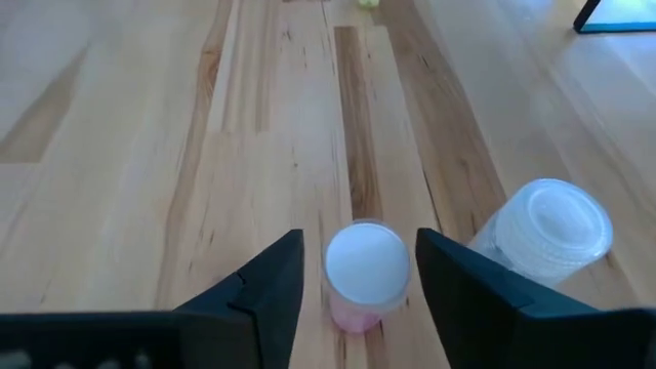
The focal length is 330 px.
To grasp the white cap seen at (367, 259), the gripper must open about 1 inch.
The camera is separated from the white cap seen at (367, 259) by 4 inches.
